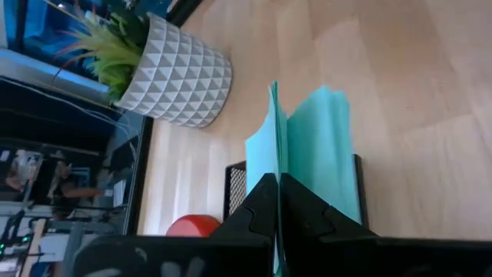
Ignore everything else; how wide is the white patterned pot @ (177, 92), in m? 0.118
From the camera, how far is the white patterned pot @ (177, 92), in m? 0.312
